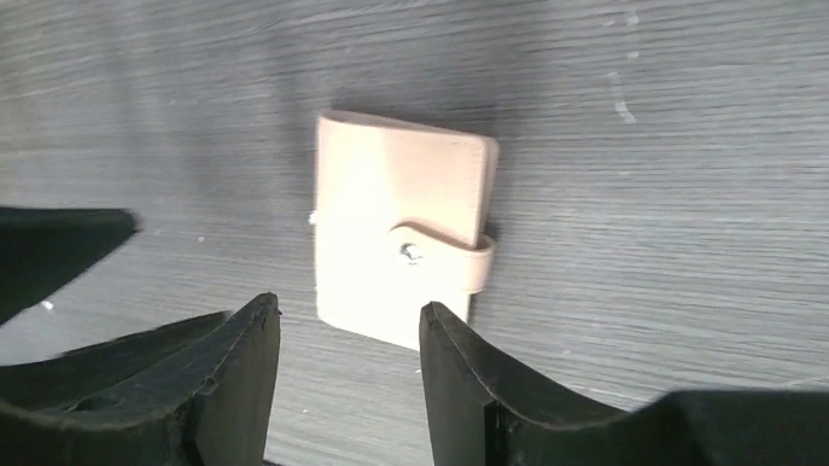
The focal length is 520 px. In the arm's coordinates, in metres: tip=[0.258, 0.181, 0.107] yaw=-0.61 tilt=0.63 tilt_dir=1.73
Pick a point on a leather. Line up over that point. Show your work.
Leather: pixel (403, 254)
Spot straight below the gripper: (435, 221)
Offset right in the picture ≈ -0.012 m
Offset up in the picture ≈ -0.016 m
Picture right, in the arm's axes = (cos(yaw), sin(yaw)) = (cos(-0.61), sin(-0.61)) = (0.820, -0.573)
Picture up, in the arm's axes = (-sin(yaw), cos(yaw)) = (0.573, 0.820)
Move = offset right × picture right + offset up × picture up = -0.012 × (0.820, -0.573) + (-0.016) × (0.573, 0.820) = (-0.019, -0.006) m
Target = tip + move = (0.258, 0.181) + (-0.019, -0.006) = (0.239, 0.175) m
Length of the move = √((-0.019)² + (-0.006)²) = 0.01992 m
Already lined up (within 0.02 m)? 0.01992 < 0.02, so yes
